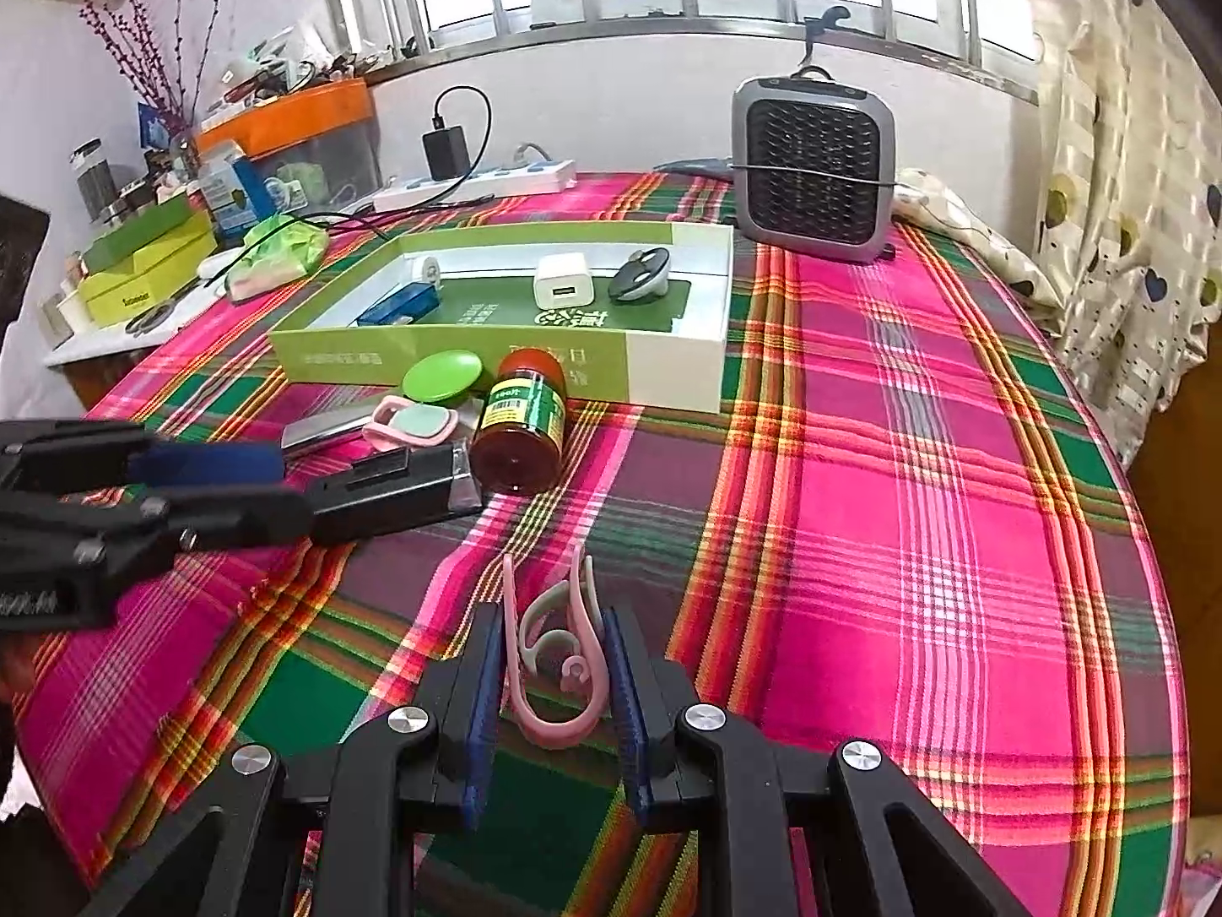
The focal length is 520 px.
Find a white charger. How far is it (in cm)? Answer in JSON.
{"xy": [563, 282], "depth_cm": 27.1}
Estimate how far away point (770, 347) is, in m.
0.23
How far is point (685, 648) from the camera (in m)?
0.14
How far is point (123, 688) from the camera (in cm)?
14.3
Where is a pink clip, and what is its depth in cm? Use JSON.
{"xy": [582, 670], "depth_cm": 10.9}
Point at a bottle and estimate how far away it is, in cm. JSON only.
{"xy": [516, 446], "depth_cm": 17.2}
